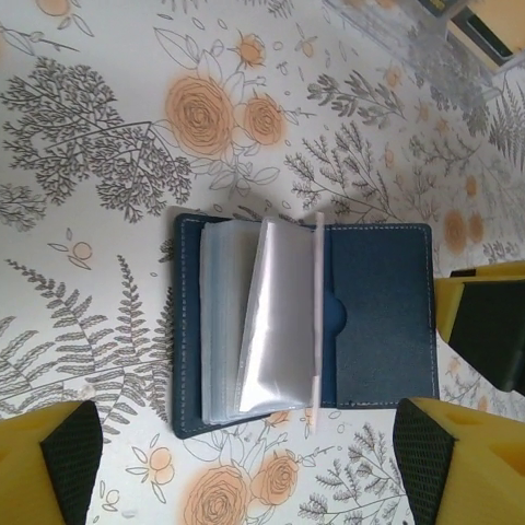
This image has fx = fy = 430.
Before grasping the card holder at pixel (380,345), should you move the gripper right?
Yep.

